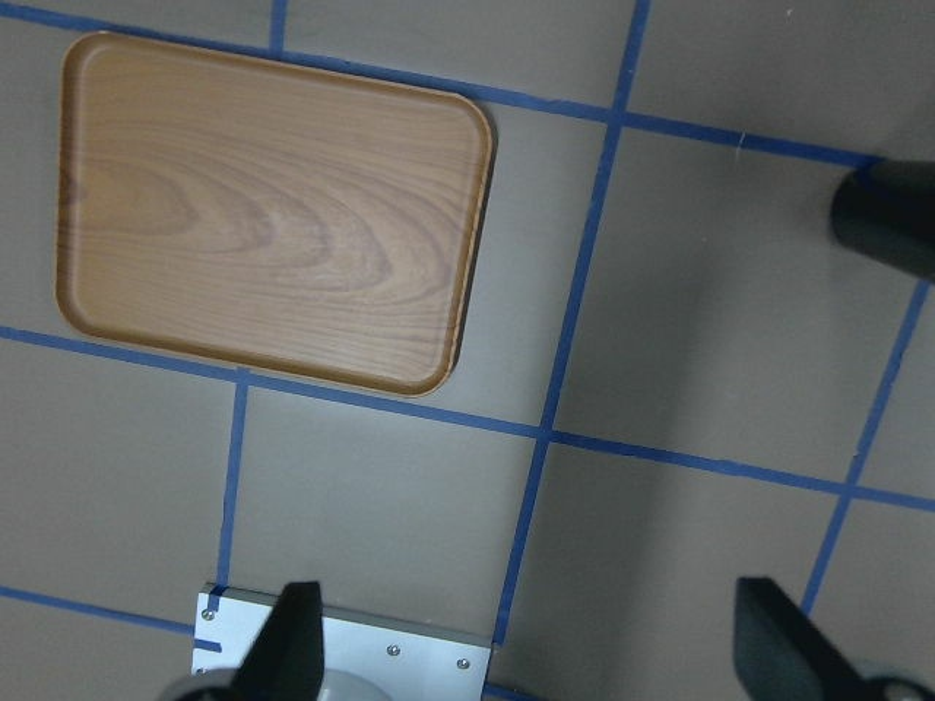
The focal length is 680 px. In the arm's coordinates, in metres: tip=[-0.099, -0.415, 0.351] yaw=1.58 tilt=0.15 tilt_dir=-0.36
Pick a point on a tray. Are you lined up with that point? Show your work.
Tray: at (271, 215)
Going straight down, the gripper lands at: (513, 314)
Error right in the picture: about -0.177 m
Error up in the picture: about 0.074 m
Picture right, in the arm's axes = (cos(yaw), sin(yaw)) = (cos(1.58), sin(1.58)) = (-0.009, 1.000)
Picture up, in the arm's axes = (-sin(yaw), cos(yaw)) = (-1.000, -0.009)
Move = error right * picture right + error up * picture up = -0.177 * (-0.009, 1.000) + 0.074 * (-1.000, -0.009) = (-0.072, -0.178) m
Target = tip + move = (-0.099, -0.415) + (-0.072, -0.178) = (-0.171, -0.593) m
Length of the move = sqrt((-0.072)^2 + (-0.178)^2) = 0.192 m
Lined up (within 0.02 m)? 0.192 >= 0.02, so no
